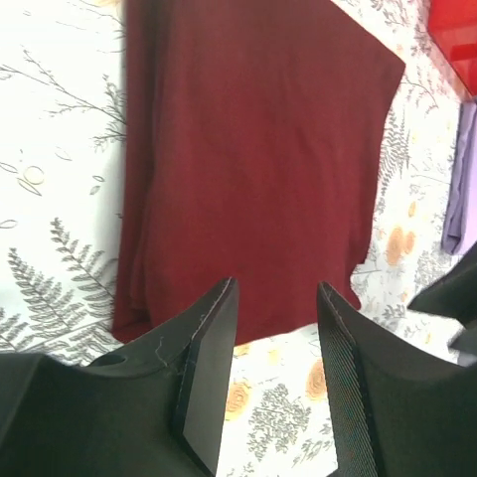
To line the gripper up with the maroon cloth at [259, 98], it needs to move 1.0 centimetres left.
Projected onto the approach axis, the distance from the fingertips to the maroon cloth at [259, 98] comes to 12.5 centimetres.
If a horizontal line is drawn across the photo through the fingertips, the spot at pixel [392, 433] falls below it.
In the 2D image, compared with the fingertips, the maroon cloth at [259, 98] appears higher.
